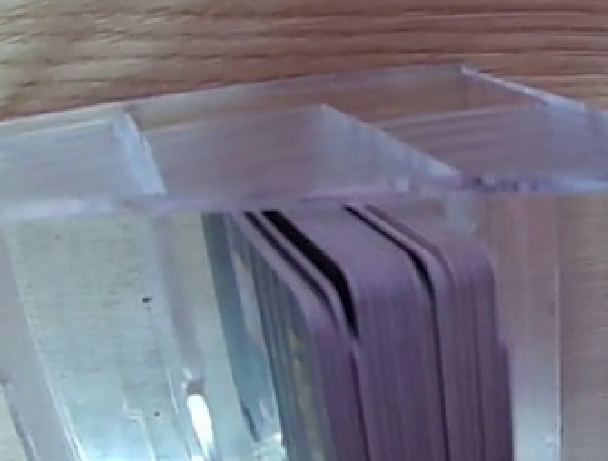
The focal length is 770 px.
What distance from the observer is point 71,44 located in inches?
5.07

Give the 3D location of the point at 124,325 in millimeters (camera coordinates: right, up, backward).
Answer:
(-35, -18, -142)

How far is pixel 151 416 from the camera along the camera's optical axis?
0.487ft

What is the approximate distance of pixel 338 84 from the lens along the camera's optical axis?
0.13 meters

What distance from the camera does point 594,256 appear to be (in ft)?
0.45

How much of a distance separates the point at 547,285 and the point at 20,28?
4.31 inches

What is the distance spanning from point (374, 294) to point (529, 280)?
7.9 cm

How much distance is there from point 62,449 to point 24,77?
7.6 centimetres

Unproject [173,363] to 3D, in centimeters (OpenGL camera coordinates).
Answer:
(-2.6, -2.5, -14.4)

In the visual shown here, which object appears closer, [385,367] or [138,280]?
[385,367]

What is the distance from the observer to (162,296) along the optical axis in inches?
5.52

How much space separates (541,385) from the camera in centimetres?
14.7

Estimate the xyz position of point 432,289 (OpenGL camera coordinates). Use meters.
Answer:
(0.012, -0.005, -0.069)

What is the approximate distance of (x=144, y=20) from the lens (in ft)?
0.42

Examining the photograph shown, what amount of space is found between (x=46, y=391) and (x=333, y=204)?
0.10 metres

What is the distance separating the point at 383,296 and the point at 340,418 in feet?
0.04

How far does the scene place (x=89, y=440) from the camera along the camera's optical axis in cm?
15.1

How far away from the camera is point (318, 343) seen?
0.230 ft

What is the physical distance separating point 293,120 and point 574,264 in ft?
0.20
